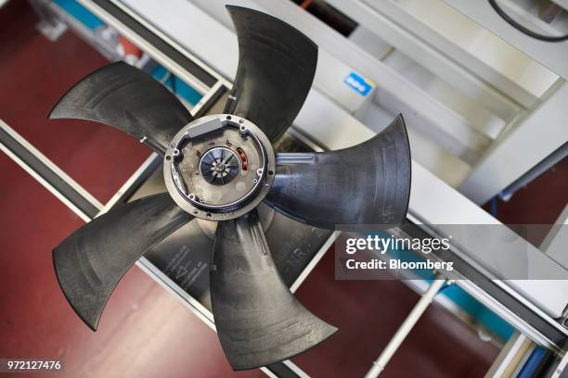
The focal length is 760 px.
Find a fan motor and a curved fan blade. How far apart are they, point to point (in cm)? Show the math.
Fan motor: pixel (219, 167), depth ≈ 126.1 cm
Curved fan blade: pixel (257, 299), depth ≈ 121.8 cm
Offset across the image ≈ 22.5 cm
Depth offset = 126.1 - 121.8 = 4.3 cm
Total distance = sqrt(offset across the image^2 + depth offset^2) = sqrt(22.5^2 + 4.3^2) = 22.9 cm
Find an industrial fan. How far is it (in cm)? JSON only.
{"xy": [230, 187], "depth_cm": 124.7}
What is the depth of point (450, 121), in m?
1.654
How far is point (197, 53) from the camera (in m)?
1.514
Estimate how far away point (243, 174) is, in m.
1.252
